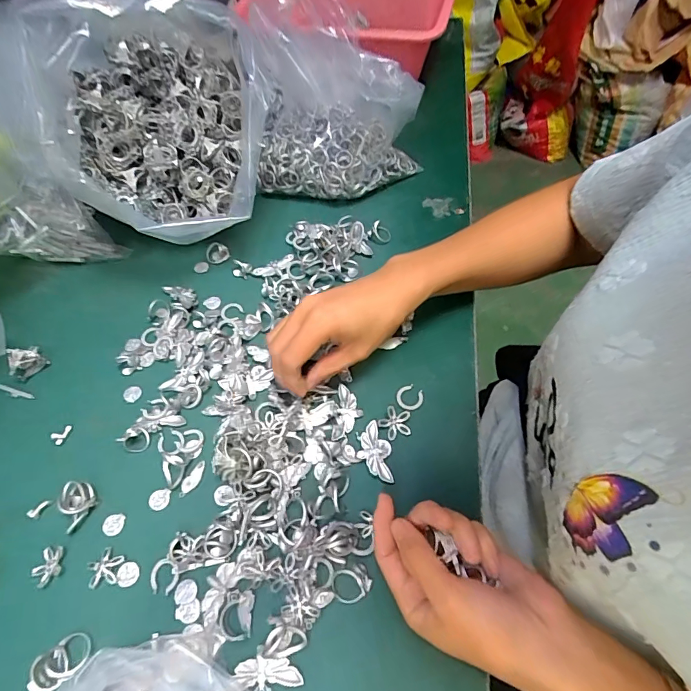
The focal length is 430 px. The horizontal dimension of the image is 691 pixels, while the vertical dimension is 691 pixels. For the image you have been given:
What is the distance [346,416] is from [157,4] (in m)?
0.341

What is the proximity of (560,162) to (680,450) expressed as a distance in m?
1.784

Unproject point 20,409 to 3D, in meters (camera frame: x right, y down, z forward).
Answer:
(-0.283, 0.055, 0.371)

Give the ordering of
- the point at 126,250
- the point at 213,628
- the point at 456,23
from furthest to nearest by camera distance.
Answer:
the point at 456,23
the point at 126,250
the point at 213,628

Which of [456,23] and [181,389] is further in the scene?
[456,23]

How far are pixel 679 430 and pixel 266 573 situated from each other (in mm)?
254

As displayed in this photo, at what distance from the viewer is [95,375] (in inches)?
15.34

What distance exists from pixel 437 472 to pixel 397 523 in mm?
75

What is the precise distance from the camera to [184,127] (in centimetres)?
41.1

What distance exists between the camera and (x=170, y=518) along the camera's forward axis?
323 mm

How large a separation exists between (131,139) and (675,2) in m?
1.748

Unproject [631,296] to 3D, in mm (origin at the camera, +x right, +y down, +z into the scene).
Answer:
(149, -26, 225)

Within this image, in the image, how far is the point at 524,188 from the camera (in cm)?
163.8

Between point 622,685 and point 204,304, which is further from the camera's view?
point 204,304

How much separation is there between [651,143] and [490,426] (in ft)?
0.933

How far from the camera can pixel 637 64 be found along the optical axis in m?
1.390

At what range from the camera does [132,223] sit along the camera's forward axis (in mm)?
374

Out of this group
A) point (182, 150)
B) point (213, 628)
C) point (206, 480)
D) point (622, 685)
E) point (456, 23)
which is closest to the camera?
point (622, 685)

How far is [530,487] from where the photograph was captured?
1.118 ft

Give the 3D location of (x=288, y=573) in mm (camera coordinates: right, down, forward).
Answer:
(-39, 157, 299)

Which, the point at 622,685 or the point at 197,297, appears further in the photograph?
the point at 197,297

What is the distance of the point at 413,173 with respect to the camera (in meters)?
0.520

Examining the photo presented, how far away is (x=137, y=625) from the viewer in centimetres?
28.9
